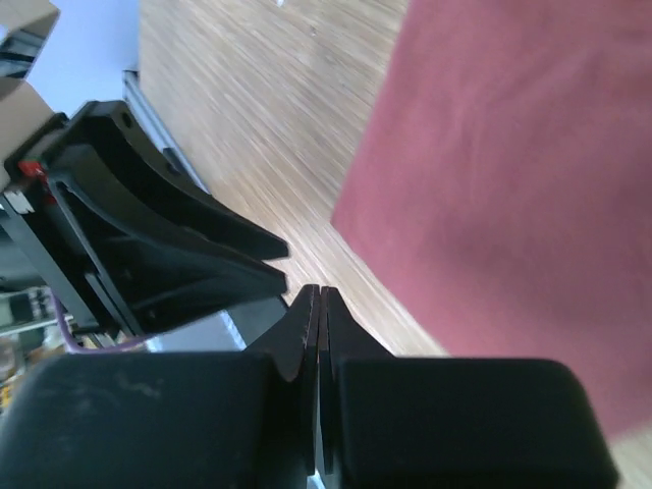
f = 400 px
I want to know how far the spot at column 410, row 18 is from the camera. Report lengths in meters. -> The spot at column 410, row 18 sits about 0.200 m away.
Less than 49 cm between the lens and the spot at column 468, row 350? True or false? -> true
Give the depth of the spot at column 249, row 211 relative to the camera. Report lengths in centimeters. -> It's 38.5 cm away.
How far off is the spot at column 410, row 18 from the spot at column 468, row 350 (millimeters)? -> ~174 mm
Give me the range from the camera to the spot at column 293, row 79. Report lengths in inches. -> Roughly 11.3 in.
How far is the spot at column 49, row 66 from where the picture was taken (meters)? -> About 0.576 m from the camera.
